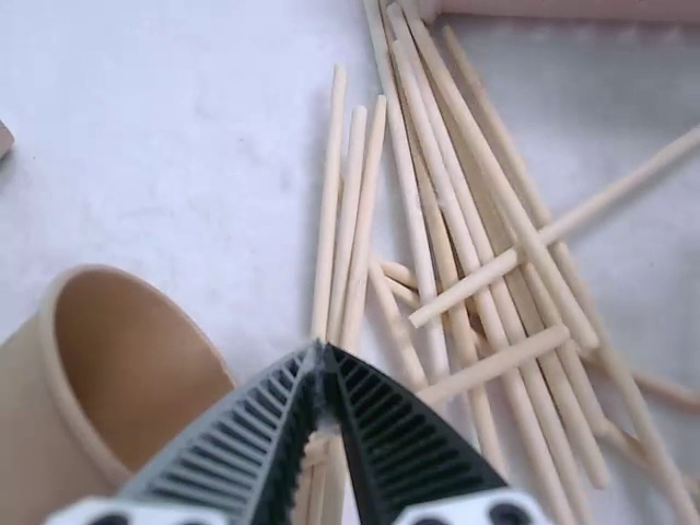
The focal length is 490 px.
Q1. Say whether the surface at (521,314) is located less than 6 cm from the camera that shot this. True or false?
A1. False.

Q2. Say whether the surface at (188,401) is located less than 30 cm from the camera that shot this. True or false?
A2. True.

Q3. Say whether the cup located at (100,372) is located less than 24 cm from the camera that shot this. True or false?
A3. True.

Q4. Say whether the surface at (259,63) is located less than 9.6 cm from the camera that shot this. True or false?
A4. False.

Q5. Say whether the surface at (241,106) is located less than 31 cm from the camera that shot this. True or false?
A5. True.

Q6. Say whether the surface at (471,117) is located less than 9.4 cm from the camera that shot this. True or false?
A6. False.

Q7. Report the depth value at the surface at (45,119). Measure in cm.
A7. It's roughly 21.8 cm from the lens.

